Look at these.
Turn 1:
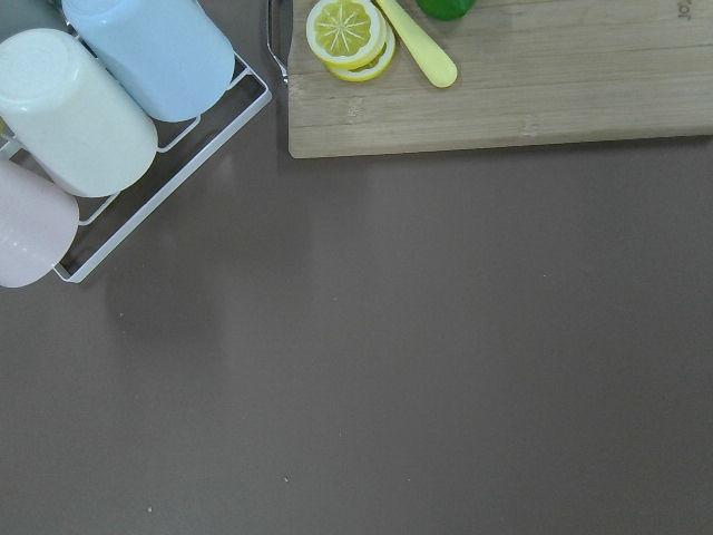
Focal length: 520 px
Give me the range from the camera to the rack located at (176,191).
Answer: The depth is 432 mm.
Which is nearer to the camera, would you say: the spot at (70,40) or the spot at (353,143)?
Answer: It looks like the spot at (70,40) is nearer.
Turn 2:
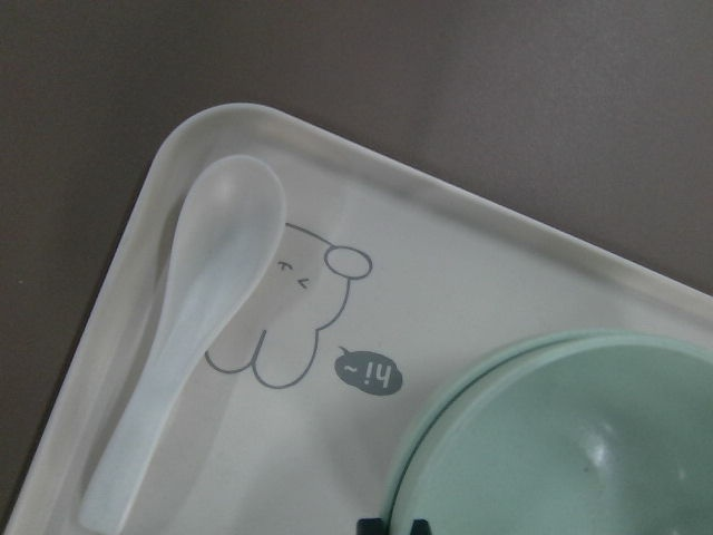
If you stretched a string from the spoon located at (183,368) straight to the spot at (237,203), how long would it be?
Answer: Roughly 62 mm.
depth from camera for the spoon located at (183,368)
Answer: About 184 mm from the camera.
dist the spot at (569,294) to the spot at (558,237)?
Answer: Just about 26 mm.
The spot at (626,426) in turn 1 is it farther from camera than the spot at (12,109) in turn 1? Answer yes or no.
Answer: Yes
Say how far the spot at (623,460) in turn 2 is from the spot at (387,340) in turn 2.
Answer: The distance is about 99 mm.
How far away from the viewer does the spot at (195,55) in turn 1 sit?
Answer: About 317 mm from the camera.
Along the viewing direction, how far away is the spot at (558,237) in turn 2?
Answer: Maybe 210 mm.
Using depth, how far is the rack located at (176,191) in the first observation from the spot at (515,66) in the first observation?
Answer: Around 291 mm, point to point.
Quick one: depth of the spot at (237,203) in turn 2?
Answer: Approximately 184 mm.
